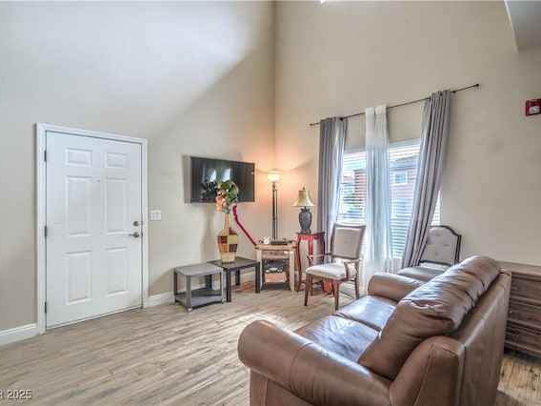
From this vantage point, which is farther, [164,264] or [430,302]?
[164,264]

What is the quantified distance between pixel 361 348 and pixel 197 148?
3.34 m

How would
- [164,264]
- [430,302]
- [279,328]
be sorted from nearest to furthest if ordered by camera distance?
[430,302] < [279,328] < [164,264]

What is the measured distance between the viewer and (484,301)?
132 cm

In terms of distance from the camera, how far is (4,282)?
280cm

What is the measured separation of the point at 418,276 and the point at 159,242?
10.1 ft

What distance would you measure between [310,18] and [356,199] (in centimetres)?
301

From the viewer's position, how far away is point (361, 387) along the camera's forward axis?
43.0 inches

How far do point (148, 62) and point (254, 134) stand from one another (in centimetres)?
183

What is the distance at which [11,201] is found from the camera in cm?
284

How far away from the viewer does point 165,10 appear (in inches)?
148

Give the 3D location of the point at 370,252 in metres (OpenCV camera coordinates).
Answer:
(1.31, 0.64, 3.72)

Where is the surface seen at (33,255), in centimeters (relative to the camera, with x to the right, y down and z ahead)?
(-233, 52, 295)

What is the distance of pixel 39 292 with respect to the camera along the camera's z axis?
9.77ft

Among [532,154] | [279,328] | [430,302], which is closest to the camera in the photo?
[430,302]

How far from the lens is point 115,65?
3405 millimetres

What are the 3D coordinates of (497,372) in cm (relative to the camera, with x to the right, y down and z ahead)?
(137, 102, 168)

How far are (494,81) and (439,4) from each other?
117cm

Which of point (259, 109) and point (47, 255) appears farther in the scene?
point (259, 109)

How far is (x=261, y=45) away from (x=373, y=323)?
468 centimetres

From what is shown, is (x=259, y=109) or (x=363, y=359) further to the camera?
(x=259, y=109)

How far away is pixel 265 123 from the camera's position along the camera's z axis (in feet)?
16.4

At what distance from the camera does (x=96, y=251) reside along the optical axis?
3.34 m
